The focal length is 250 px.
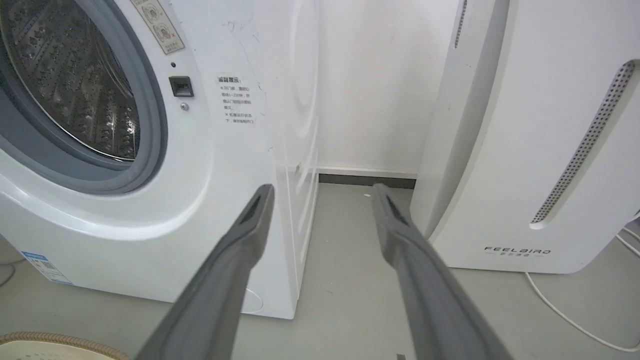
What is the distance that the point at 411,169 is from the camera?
33.08 inches

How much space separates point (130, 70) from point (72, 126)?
0.333 m

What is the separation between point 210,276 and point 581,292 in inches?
33.91

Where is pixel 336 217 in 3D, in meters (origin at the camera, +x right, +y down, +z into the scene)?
(0.057, 0.124, 0.788)

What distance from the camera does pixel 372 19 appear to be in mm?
618

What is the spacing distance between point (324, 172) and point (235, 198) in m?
0.599

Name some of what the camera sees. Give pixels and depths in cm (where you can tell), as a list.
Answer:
- white slanted FEELBIRD appliance [524, 149]: 39.6 cm
- white cord [558, 312]

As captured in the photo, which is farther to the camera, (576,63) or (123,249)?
(123,249)

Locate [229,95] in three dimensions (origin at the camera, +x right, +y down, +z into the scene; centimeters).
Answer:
(-8.8, -8.2, 24.2)

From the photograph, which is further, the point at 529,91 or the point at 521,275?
the point at 521,275

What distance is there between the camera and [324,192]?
89.1 cm

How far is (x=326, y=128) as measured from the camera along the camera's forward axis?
2.639 ft

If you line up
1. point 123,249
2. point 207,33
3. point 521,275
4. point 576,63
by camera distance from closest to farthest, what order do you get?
1. point 207,33
2. point 576,63
3. point 123,249
4. point 521,275

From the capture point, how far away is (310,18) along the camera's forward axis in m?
0.486

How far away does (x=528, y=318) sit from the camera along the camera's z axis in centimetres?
51.8

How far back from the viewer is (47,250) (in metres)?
0.470

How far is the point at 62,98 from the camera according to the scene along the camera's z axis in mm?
445

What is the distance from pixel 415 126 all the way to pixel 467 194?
1.138 ft
